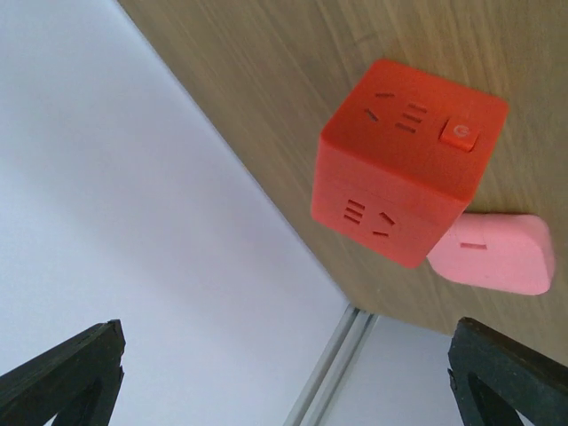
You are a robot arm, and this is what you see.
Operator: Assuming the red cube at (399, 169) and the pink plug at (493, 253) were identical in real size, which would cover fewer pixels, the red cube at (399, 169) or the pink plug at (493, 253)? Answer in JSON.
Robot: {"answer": "the pink plug"}
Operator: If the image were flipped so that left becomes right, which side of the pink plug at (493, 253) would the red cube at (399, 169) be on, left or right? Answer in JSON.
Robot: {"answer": "right"}
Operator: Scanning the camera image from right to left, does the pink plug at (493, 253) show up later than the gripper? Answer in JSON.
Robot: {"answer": "no"}
